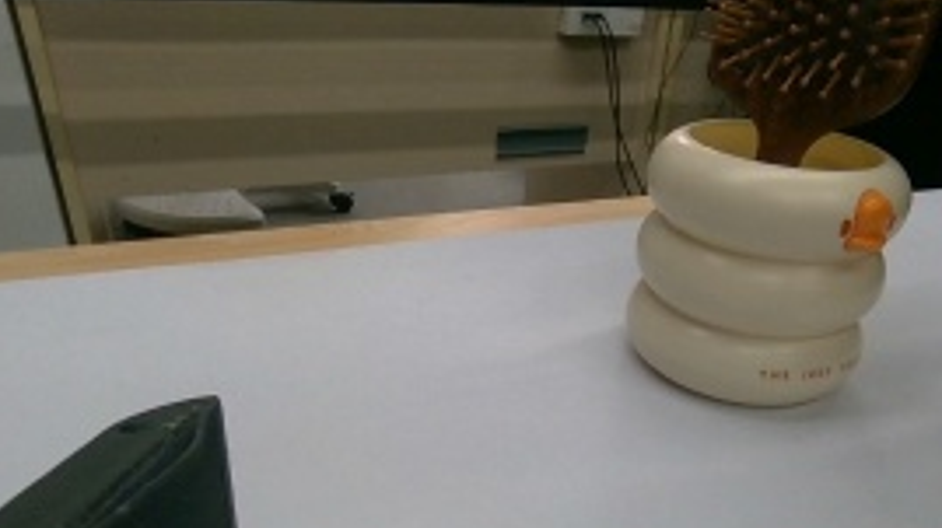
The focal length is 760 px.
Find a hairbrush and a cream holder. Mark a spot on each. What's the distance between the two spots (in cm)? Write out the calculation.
Hairbrush: at (824, 26), depth: about 27.8 cm
Cream holder: at (765, 232), depth: about 27.7 cm
Difference across the image: about 8.0 cm
Depth difference = 27.8 - 27.7 = 0.1 cm
Straight-line distance = sqrt(difference across the image^2 + depth difference^2) = sqrt(8.0^2 + 0.1^2) = 8.0 cm
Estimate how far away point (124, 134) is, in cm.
128.2
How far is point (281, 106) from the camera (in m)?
1.36
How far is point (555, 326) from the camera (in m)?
0.37
